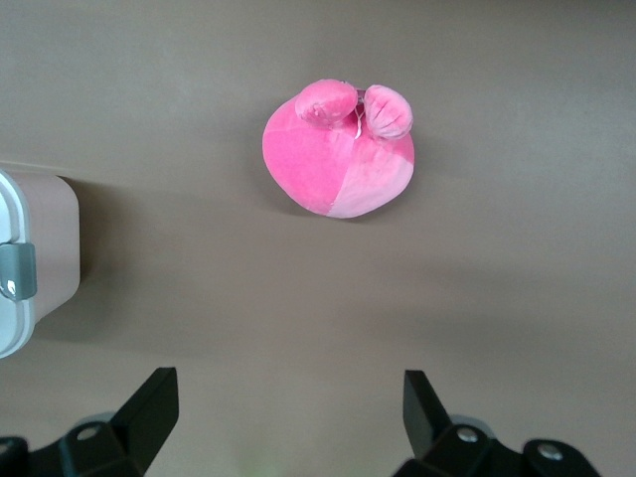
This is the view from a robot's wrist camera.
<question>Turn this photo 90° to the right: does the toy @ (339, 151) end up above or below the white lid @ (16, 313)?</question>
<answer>below</answer>
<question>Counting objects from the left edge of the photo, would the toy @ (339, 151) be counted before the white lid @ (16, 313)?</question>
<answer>no</answer>
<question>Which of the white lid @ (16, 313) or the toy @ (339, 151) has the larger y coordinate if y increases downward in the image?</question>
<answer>the white lid</answer>
